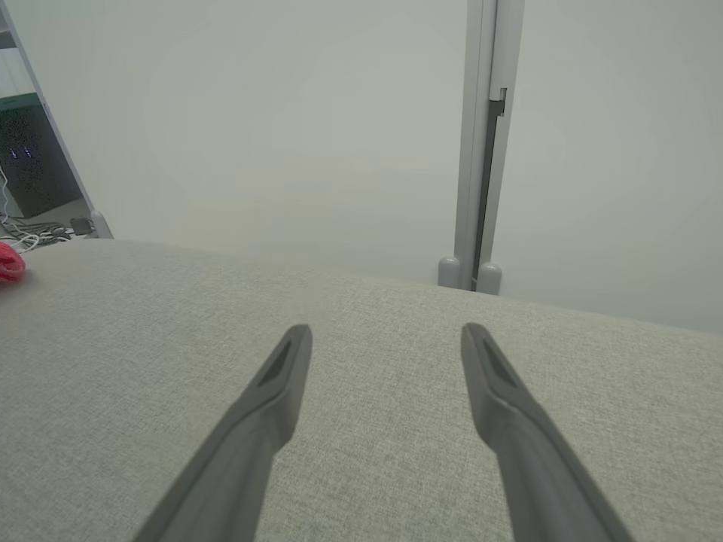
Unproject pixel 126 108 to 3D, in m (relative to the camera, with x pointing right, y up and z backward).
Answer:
(-0.496, 0.344, -0.825)

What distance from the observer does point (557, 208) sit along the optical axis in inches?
21.63

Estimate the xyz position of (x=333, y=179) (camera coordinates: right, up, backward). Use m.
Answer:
(-0.052, 0.166, -0.698)

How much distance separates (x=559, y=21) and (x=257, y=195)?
0.585 metres

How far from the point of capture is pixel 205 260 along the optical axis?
443mm

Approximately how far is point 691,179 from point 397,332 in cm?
46.5

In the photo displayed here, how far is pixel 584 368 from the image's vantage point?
0.774 ft

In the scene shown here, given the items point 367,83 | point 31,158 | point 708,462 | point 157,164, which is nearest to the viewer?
point 708,462

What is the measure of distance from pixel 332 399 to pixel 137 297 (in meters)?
0.241

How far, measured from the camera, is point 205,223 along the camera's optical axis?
0.902 metres

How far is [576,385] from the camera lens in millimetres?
222

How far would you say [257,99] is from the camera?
0.687 metres

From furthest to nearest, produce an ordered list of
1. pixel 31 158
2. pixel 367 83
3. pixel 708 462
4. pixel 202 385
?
pixel 31 158
pixel 367 83
pixel 202 385
pixel 708 462

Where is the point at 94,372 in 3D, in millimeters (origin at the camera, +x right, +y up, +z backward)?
(-187, -71, -260)

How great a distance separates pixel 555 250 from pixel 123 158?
3.116 ft

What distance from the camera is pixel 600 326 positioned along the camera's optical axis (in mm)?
284

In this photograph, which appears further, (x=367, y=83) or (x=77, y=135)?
(x=77, y=135)

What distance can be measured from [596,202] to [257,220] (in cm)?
63.9

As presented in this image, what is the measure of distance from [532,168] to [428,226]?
0.633 ft

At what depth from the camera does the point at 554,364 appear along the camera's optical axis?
241 millimetres

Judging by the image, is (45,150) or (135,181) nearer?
(135,181)

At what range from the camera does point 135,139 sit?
2.825 ft

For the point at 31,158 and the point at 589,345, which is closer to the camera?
the point at 589,345
